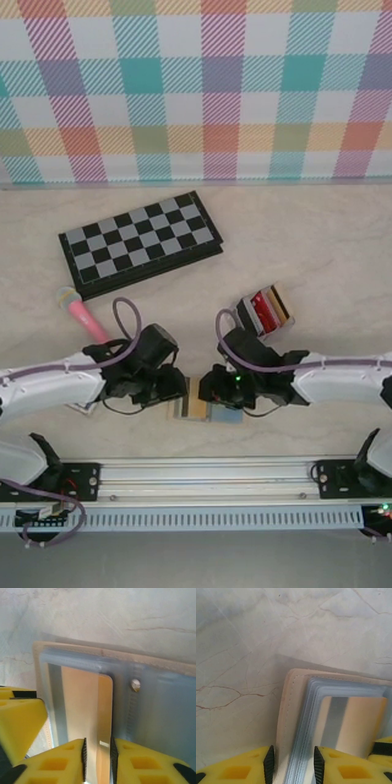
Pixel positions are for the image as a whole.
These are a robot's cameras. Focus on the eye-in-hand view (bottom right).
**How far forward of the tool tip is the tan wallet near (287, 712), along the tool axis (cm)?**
0.9 centimetres

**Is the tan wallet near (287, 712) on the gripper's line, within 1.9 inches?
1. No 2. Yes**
2.

